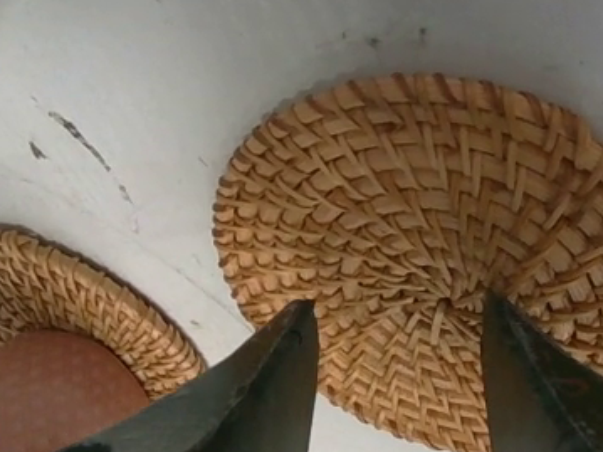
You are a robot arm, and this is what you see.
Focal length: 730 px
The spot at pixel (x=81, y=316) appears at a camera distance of 8.7 in.
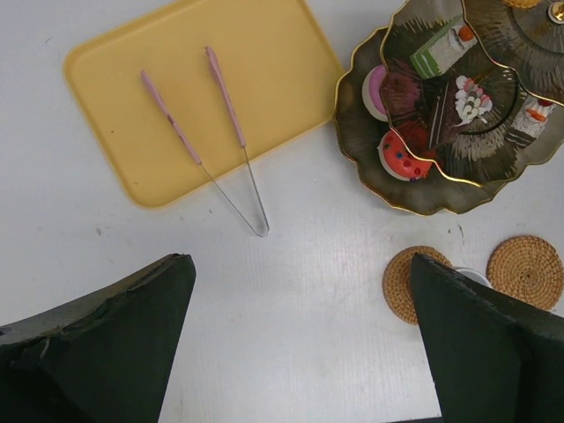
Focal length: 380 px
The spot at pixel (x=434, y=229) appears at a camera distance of 19.0 in.
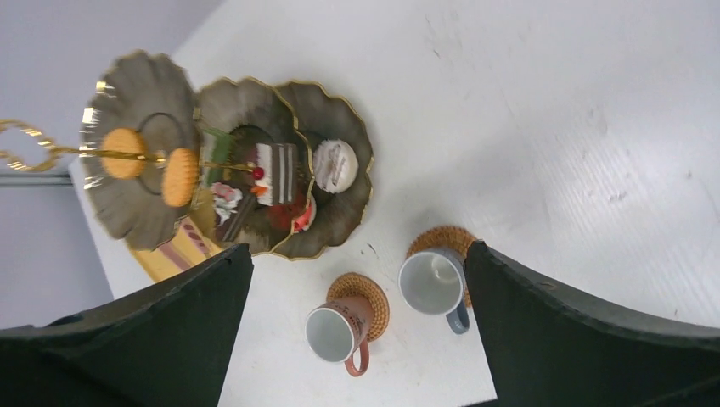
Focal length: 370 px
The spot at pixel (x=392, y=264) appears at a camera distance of 19.6 in.
